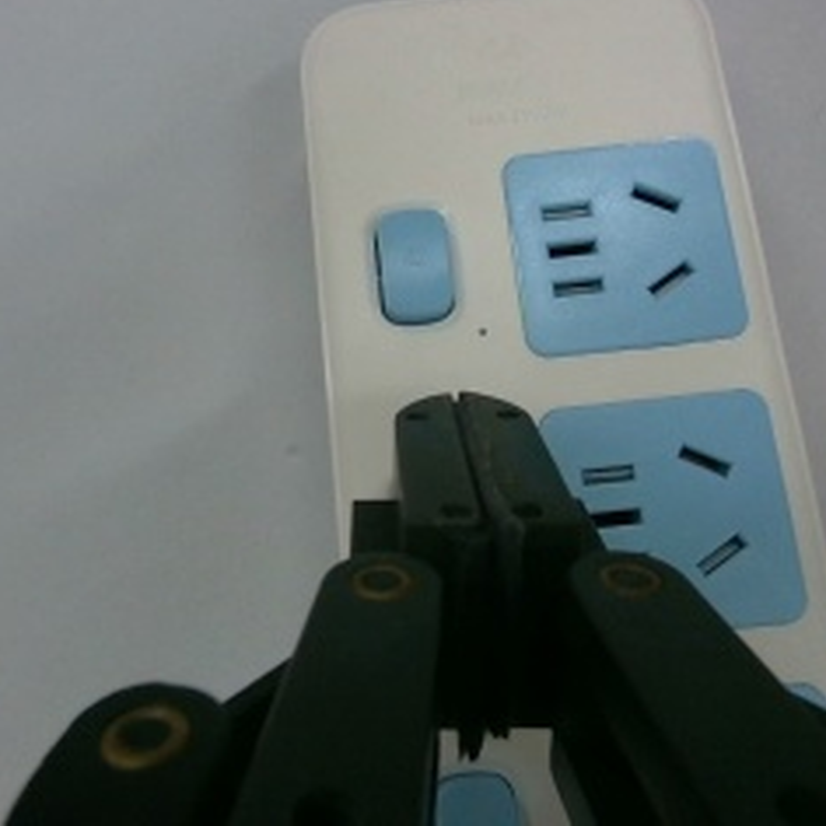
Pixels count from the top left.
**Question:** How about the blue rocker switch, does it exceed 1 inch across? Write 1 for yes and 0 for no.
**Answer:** 0

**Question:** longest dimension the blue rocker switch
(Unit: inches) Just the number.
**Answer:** 0.7

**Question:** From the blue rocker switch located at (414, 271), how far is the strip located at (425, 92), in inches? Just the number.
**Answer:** 1.3

